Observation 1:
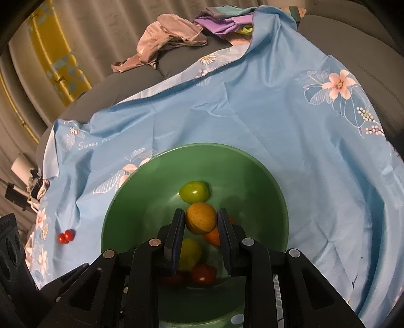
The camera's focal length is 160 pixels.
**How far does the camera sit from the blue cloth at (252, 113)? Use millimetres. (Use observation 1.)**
341 mm.

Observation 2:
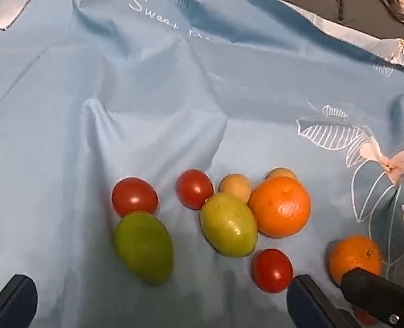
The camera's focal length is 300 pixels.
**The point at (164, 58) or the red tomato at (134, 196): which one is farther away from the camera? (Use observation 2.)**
The point at (164, 58).

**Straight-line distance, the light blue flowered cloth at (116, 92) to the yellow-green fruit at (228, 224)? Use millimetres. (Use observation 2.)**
167 mm.

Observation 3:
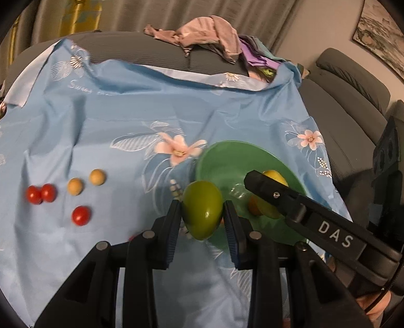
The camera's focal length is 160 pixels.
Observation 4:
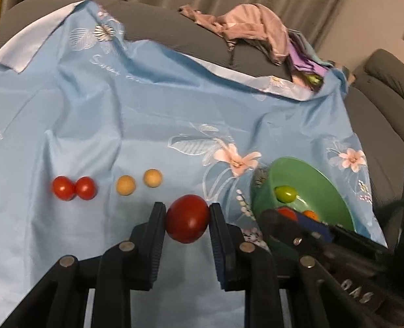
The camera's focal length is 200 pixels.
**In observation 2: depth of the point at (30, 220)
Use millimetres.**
180 mm.

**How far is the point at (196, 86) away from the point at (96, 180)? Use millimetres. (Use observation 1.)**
421 mm.

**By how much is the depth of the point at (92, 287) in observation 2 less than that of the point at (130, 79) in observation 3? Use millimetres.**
262 mm.

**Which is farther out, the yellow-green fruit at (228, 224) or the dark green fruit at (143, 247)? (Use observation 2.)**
The yellow-green fruit.

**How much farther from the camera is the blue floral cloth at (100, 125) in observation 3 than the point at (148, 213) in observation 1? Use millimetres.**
67 mm.

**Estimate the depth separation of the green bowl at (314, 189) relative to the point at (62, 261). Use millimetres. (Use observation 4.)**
301 mm.

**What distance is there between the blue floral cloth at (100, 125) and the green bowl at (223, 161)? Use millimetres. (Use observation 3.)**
280 mm.

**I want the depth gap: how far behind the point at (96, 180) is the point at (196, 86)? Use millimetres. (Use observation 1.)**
117 mm.

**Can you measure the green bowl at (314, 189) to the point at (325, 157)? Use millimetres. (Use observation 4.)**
321 mm.

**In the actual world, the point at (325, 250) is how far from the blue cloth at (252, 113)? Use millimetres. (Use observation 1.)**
320 mm.

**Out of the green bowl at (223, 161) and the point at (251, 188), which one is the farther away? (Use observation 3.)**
The green bowl at (223, 161).

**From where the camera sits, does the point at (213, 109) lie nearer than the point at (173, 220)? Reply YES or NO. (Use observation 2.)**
NO.

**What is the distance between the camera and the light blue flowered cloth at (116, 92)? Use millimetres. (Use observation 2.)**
272 mm.

